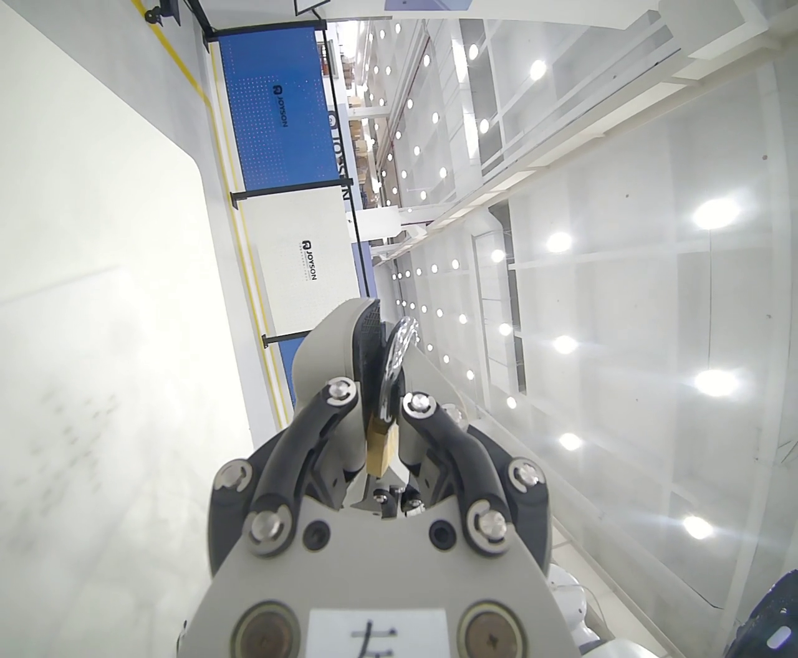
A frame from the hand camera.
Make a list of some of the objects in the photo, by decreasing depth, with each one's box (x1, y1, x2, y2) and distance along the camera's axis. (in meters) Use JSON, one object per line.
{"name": "ceiling light", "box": [559, 432, 583, 451], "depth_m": 4.950}
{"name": "ceiling light", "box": [553, 335, 578, 355], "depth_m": 4.779}
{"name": "ceiling light", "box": [546, 232, 572, 254], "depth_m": 4.573}
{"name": "ceiling light", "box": [530, 60, 547, 82], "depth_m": 3.948}
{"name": "ceiling light", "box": [683, 515, 714, 540], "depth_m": 3.459}
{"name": "white barrier panel", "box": [239, 187, 360, 335], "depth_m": 2.869}
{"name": "blue barrier panel", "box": [219, 27, 339, 191], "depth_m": 2.584}

